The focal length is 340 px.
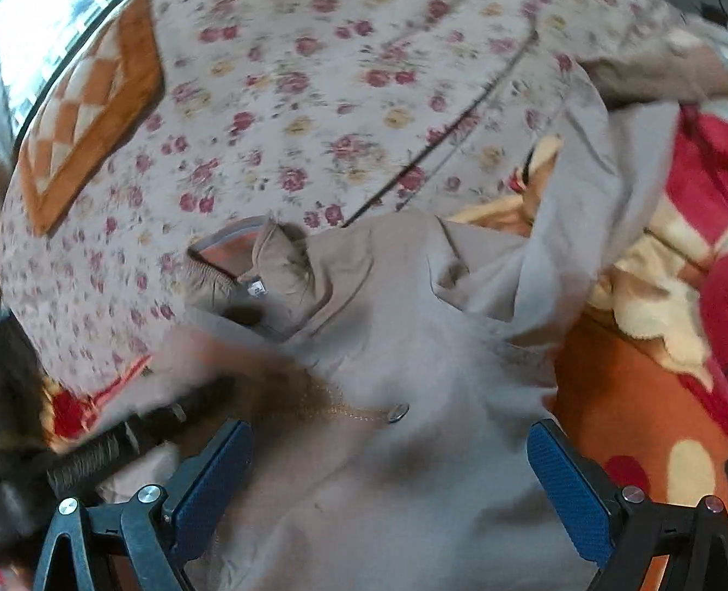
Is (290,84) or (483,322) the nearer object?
(483,322)

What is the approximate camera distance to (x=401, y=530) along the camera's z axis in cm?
13.0

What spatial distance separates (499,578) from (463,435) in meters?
0.07

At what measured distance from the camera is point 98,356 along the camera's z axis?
1.472 feet

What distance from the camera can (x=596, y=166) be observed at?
0.18 meters

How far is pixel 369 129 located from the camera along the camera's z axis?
0.30m

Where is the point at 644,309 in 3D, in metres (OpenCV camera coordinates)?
(0.170, 0.004, 0.152)

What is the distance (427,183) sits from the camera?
0.31 metres

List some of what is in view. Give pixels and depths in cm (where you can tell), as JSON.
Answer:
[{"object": "round button", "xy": [398, 413], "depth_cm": 18.4}, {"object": "beige jacket", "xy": [382, 334], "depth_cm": 24.0}, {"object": "orange checked pillow", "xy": [93, 116]}, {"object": "floral sheet", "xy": [300, 94], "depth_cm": 31.4}]

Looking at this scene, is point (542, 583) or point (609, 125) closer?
point (542, 583)

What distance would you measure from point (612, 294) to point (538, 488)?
0.14 metres

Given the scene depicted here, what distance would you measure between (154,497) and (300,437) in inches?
5.88

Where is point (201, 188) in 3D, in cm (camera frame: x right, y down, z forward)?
(-19.2, -12.9, 35.0)

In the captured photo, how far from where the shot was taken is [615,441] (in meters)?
0.12

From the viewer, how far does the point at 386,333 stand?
0.779 ft

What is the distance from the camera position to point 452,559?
109mm

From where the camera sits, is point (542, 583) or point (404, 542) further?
point (404, 542)

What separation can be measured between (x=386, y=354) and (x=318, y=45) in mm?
340
